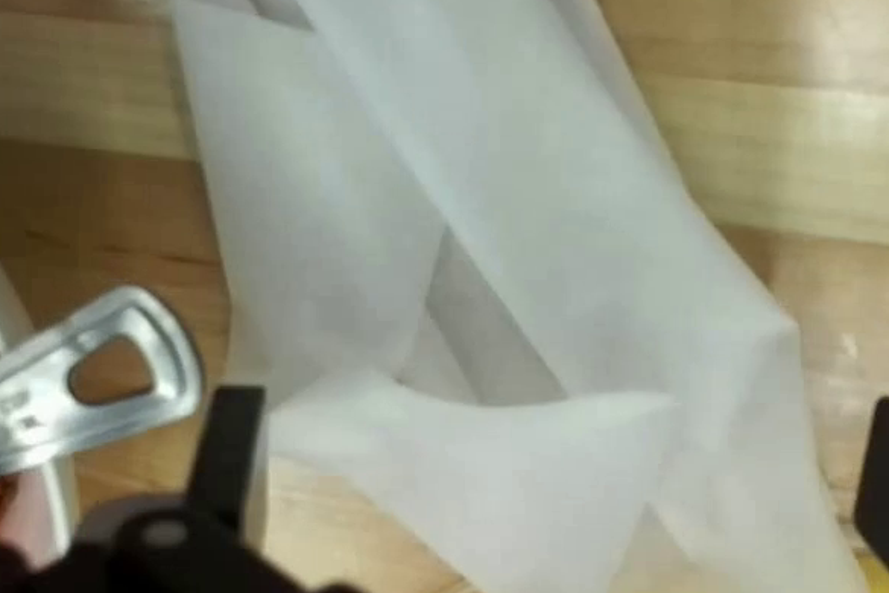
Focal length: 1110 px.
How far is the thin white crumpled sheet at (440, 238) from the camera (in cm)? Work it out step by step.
True span ≈ 9.2 cm
Edges: (233, 291), (679, 178)
Span in pixels = sqrt((679 - 233)^2 + (291 - 178)^2) = 460 px
Depth = focal length * true span / span in pixels = 1110 * 9.2 / 460 = 22.2 cm
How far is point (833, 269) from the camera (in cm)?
21.0
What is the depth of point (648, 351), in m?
0.21
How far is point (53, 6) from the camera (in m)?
0.23
